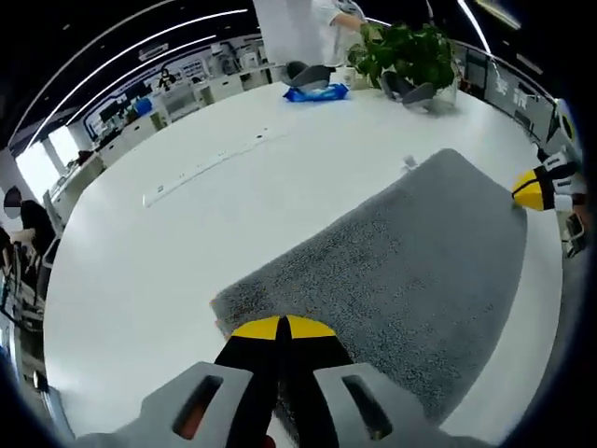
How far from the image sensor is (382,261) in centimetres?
13.5

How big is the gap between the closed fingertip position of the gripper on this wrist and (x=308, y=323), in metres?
0.030

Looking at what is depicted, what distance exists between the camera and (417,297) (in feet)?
0.371

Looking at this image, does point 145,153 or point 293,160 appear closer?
point 293,160

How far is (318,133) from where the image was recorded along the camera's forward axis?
0.309m

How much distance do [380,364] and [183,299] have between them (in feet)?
0.545

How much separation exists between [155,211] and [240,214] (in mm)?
155

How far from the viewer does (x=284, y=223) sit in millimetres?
191

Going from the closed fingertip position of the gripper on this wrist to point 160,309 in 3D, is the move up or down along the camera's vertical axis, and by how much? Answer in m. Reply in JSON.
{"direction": "down", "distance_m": 0.028}

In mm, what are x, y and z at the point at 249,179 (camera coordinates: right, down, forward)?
(-54, -62, 249)

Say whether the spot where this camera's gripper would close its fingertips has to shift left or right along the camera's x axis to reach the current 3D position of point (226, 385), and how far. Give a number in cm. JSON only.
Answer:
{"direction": "left", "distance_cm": 2.0}

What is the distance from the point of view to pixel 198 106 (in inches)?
74.85

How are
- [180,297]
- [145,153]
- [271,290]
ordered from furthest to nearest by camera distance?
[145,153] → [180,297] → [271,290]

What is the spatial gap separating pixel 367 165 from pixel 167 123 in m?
2.518

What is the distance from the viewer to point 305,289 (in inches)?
5.12

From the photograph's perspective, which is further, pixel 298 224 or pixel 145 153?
pixel 145 153

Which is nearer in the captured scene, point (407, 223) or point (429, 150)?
point (407, 223)

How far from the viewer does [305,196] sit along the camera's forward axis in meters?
0.211

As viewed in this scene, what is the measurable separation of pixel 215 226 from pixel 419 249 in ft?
0.653

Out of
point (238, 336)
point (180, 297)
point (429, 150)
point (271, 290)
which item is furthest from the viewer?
point (429, 150)

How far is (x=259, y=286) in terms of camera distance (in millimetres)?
134

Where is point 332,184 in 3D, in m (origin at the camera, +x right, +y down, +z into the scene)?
(0.047, -0.048, 0.218)

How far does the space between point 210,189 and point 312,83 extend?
0.396 m

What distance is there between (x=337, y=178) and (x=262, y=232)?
108mm

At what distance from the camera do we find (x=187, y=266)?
6.89 inches

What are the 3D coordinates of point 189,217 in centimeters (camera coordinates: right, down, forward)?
(-12.6, -1.3, 22.3)

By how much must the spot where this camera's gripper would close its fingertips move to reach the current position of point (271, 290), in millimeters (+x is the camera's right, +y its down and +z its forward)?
(-11, -7, 6)
